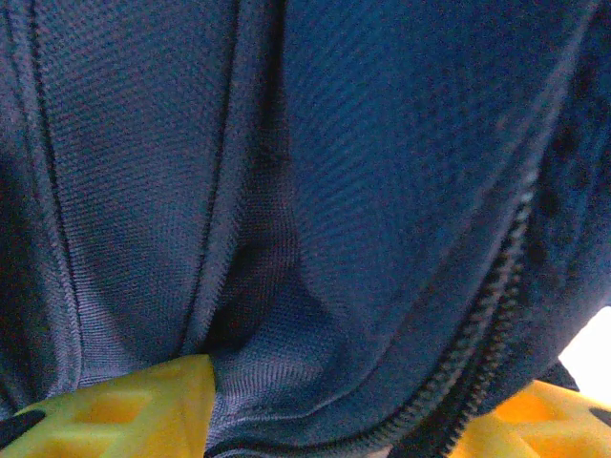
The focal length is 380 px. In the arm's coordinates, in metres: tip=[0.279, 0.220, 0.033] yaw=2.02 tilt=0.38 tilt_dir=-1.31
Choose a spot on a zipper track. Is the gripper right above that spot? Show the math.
Zipper track: pixel (496, 315)
Spot straight below the gripper: (312, 371)
Error right in the image ≈ 0.035 m
Error up in the image ≈ 0.032 m
Image right, in the arm's axes = (cos(yaw), sin(yaw)) = (cos(2.02), sin(2.02)) = (-0.434, 0.901)
Image up, in the arm's axes = (-sin(yaw), cos(yaw)) = (-0.901, -0.434)
Move = error right · image right + error up · image up = 0.035 · (-0.434, 0.901) + 0.032 · (-0.901, -0.434) = (-0.044, 0.018) m
Goal = tip + move = (0.279, 0.220) + (-0.044, 0.018) = (0.235, 0.238) m
Distance to move = √((-0.044)² + 0.018²) = 0.048 m
Lined up (within 0.02 m)? 0.048 ≥ 0.02, so no
